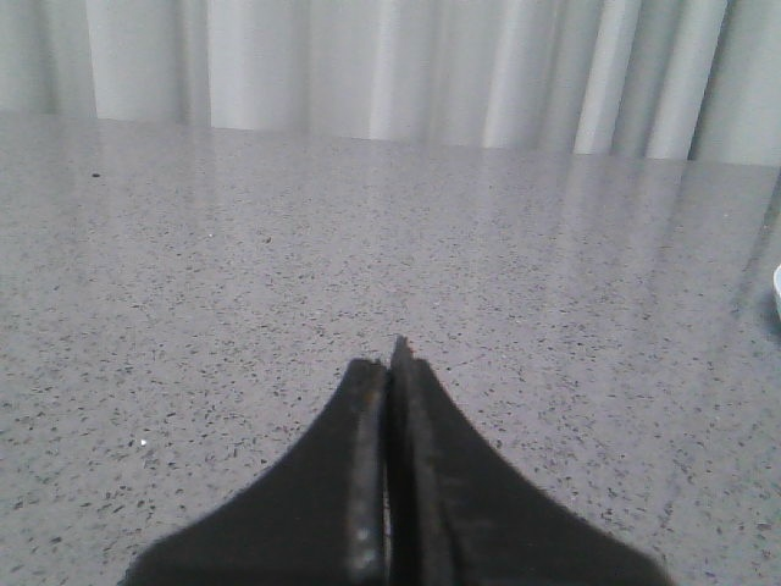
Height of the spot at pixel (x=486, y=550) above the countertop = 103 millimetres
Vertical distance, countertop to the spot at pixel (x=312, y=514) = 101 millimetres
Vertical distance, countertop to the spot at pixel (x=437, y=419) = 94 millimetres
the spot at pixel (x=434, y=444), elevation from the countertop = 96 millimetres
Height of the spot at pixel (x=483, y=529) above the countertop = 102 millimetres
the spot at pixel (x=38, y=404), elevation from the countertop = 0 millimetres
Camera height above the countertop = 154 millimetres
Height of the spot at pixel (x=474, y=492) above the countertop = 99 millimetres
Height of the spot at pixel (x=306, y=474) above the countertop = 98 millimetres
